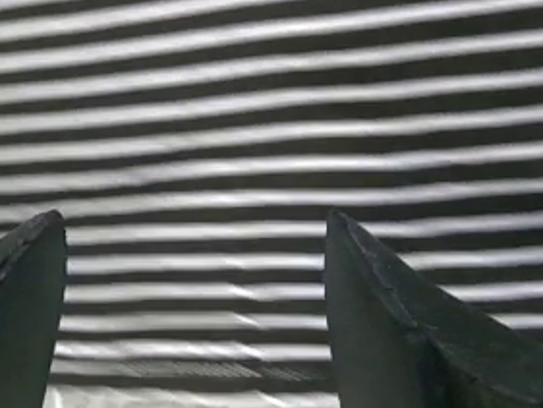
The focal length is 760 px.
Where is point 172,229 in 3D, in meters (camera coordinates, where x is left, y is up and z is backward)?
(0.031, -0.008, -0.236)

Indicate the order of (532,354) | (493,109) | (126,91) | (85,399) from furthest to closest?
(85,399), (126,91), (493,109), (532,354)

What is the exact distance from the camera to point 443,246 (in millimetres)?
218

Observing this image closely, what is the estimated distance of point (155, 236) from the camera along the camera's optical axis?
0.780 ft

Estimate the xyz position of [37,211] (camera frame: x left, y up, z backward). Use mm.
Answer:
(77, -3, -245)

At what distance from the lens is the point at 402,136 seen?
21.2cm

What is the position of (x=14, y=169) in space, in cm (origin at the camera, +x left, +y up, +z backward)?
(8.4, 1.1, -24.2)

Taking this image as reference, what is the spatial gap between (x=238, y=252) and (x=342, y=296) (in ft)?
0.35

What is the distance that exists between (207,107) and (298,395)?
0.09 m

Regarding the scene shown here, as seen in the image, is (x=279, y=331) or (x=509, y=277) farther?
(x=279, y=331)

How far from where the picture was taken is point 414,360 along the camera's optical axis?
0.08 metres

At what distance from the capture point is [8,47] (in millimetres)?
230

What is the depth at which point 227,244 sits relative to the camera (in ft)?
0.77

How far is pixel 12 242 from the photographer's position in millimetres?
124

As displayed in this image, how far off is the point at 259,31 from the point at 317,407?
11.6cm

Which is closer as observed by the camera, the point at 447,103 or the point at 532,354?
the point at 532,354

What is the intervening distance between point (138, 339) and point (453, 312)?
0.17 metres

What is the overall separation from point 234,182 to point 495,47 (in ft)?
0.27

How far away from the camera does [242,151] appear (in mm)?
223

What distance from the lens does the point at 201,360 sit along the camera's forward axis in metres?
0.25

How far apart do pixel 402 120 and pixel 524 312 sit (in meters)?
0.06

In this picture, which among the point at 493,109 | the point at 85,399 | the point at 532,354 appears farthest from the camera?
the point at 85,399

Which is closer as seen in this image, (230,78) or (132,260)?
(230,78)
